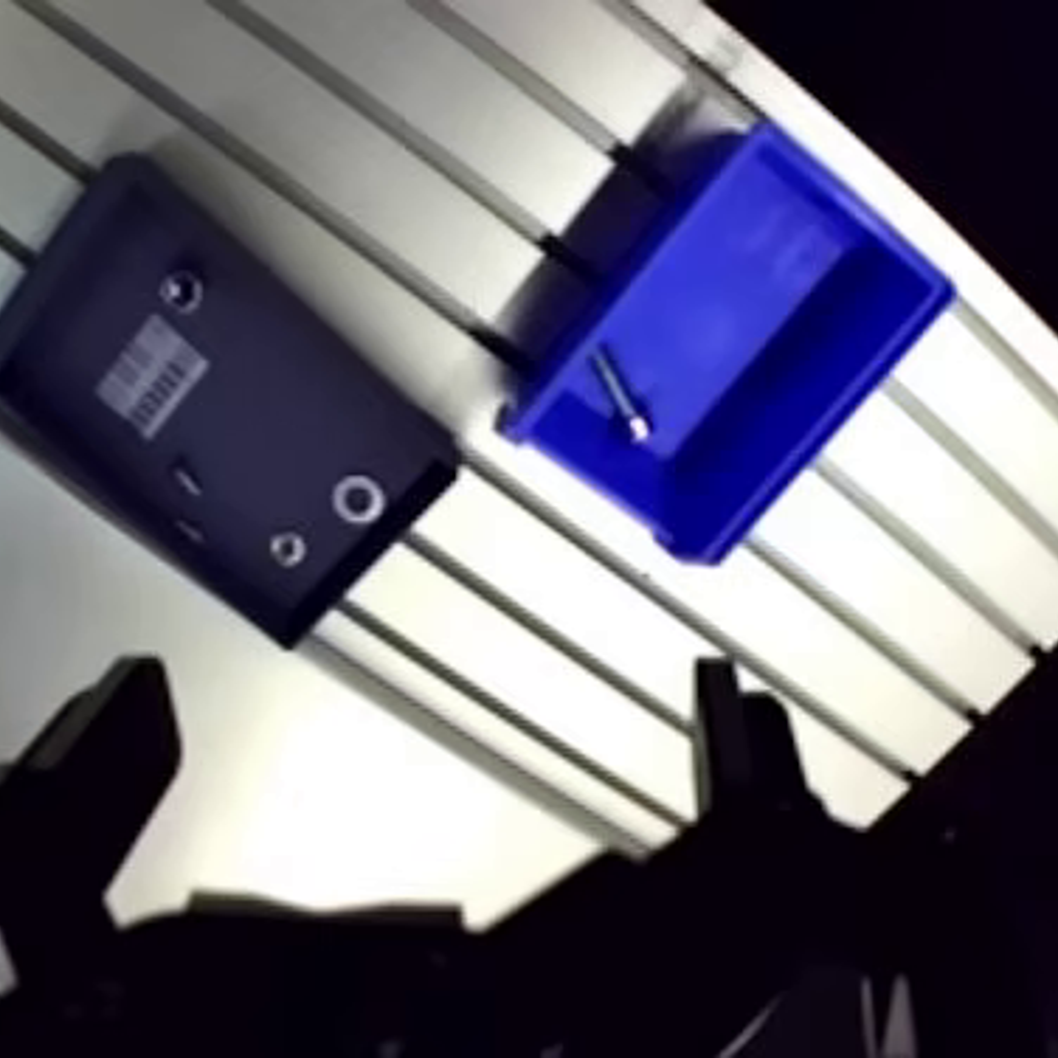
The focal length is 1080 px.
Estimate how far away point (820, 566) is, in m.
0.523
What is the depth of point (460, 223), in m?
0.449
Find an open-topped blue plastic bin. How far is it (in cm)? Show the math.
Location: (758, 316)
Edges: (625, 267), (825, 440)
Span in the image = sqrt((825 - 625)**2 + (440 - 267)**2) = 264 px
True span ~ 10.4 cm
Depth = focal length * true span / span in the image = 1080 * 10.4 / 264 = 42.5 cm
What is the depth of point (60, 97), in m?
0.408
